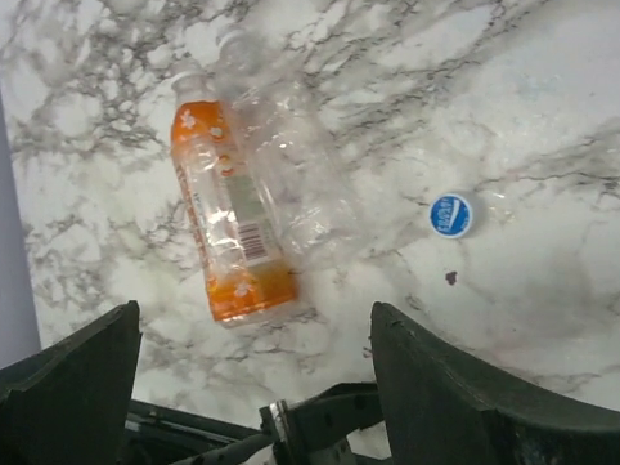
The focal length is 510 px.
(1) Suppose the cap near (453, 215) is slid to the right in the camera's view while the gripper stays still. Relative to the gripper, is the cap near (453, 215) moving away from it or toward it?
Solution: away from it
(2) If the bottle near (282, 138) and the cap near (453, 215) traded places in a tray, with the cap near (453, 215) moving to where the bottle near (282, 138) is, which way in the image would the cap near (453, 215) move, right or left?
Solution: left
